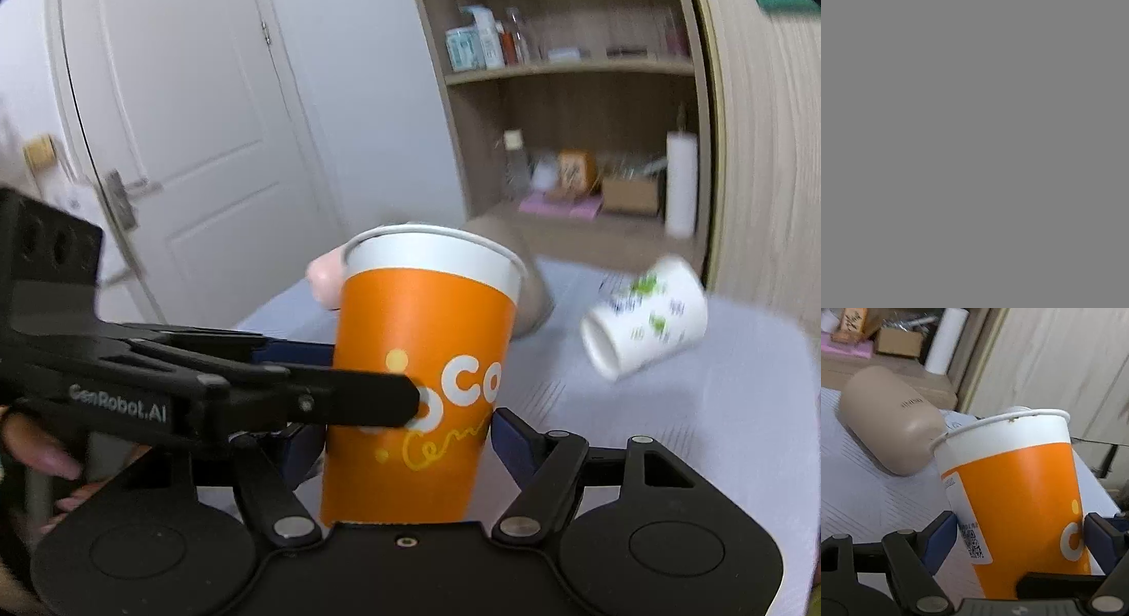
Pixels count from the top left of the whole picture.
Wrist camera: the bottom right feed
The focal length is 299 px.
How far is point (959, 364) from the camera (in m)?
0.708
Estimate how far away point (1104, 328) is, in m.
0.691
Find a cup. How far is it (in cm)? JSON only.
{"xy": [1018, 497], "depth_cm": 12.4}
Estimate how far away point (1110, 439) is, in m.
0.975
